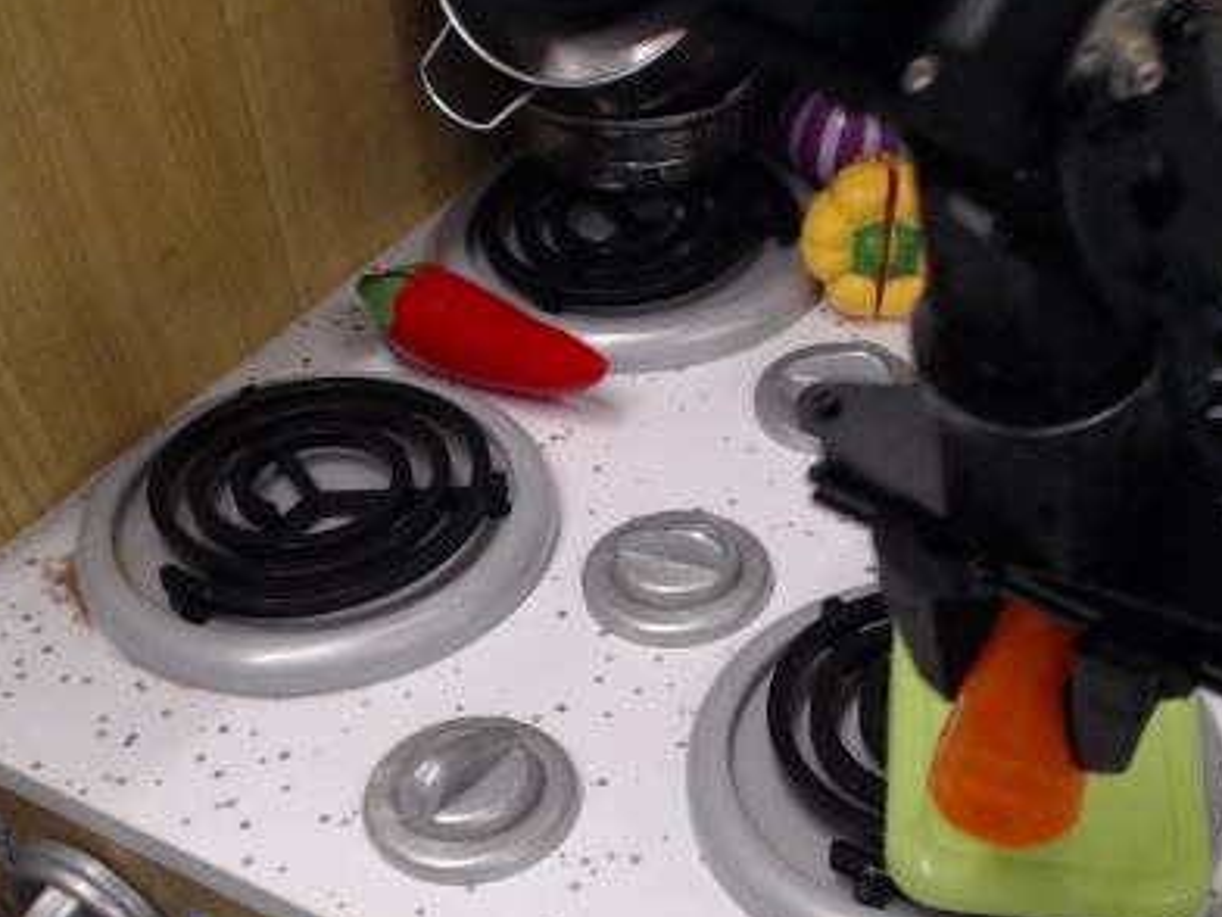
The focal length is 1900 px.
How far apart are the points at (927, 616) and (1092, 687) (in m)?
0.036
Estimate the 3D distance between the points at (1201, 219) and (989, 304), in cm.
3.3
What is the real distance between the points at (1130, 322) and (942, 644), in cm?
11.0
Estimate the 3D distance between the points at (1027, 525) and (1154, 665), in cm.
3.5
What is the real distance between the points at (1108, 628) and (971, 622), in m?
0.043
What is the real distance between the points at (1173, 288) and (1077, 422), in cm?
2.5
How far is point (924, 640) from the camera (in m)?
0.369
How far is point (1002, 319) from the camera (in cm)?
27.8
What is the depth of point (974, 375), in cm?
29.0
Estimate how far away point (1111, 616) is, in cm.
33.9
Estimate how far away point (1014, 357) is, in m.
0.282
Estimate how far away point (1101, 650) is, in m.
0.333
